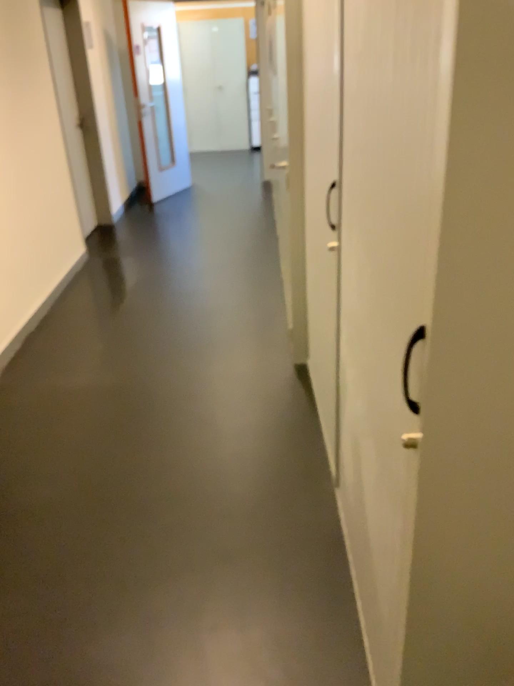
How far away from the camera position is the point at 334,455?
186cm

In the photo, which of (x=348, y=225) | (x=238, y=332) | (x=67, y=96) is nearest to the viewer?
(x=348, y=225)

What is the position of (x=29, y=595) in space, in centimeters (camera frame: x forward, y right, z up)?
(185, -72, -83)

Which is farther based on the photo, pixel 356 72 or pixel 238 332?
pixel 238 332

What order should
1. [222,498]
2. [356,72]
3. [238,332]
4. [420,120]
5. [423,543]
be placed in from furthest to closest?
[238,332], [222,498], [356,72], [423,543], [420,120]

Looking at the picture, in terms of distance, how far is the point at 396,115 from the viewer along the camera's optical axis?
943mm

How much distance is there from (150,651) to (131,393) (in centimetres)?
144

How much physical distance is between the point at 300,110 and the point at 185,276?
2412 millimetres

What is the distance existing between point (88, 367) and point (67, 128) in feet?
7.41

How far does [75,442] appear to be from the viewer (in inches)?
101

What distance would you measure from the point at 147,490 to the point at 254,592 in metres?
0.65

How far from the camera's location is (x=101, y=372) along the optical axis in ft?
10.3

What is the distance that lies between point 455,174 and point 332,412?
1247 mm

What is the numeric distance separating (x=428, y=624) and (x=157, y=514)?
128 centimetres

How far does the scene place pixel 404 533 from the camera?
108 cm

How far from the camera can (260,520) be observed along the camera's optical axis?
2.09 metres

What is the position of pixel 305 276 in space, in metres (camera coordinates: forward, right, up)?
(2.86, 0.24, 0.29)

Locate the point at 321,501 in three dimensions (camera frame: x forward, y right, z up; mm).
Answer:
(2168, 244, -618)

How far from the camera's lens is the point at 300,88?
2096mm

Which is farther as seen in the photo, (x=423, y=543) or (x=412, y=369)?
(x=423, y=543)

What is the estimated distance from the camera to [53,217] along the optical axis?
4137 mm

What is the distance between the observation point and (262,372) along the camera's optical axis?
3.04 meters

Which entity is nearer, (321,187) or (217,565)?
(217,565)
